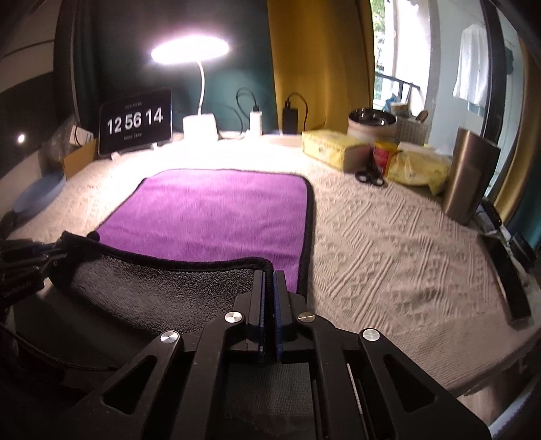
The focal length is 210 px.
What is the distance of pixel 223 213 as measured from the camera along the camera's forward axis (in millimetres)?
264

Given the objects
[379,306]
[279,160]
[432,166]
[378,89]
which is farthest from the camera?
[378,89]

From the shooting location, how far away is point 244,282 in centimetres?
15.7

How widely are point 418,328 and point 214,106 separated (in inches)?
24.86

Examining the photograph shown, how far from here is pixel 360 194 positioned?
1.011ft

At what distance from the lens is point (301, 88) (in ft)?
1.539

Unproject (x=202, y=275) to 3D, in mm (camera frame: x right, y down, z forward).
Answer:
(-56, 47, 168)

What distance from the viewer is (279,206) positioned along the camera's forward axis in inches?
10.88

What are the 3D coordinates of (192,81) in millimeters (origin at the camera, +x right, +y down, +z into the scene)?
(-221, -405, 479)

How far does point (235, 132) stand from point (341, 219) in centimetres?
43.5

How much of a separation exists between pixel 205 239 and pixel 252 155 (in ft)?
0.881

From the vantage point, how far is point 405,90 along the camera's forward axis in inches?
61.88

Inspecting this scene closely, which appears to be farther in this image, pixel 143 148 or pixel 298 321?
pixel 143 148

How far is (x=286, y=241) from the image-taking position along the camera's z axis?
223 mm

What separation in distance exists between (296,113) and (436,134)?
7.185 ft

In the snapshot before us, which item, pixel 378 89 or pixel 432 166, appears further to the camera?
pixel 378 89

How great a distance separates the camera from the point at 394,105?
15.02 inches

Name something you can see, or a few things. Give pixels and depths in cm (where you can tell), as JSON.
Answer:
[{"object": "yellow box", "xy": [331, 149], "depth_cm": 37.1}, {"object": "metal cup", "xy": [470, 176]}]
